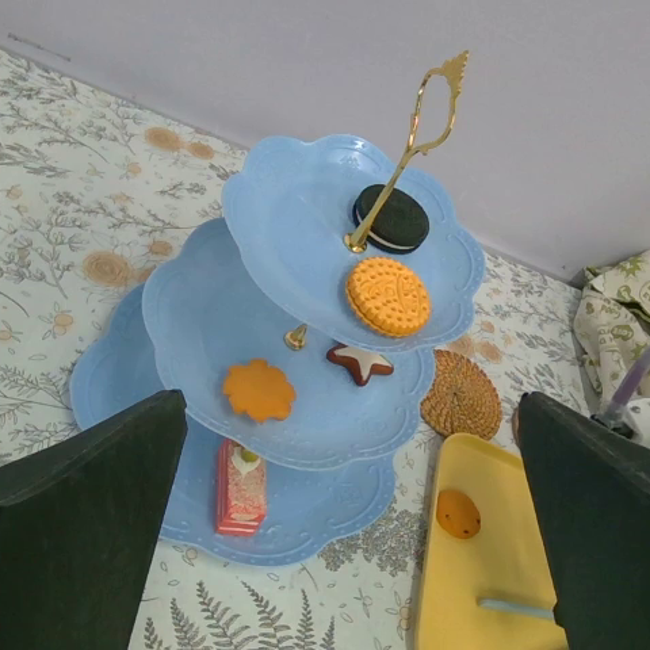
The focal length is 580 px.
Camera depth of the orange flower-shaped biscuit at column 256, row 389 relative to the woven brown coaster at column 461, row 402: closer.
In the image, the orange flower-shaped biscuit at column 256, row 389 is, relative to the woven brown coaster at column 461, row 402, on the left.
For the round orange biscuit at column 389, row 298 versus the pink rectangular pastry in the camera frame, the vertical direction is up.
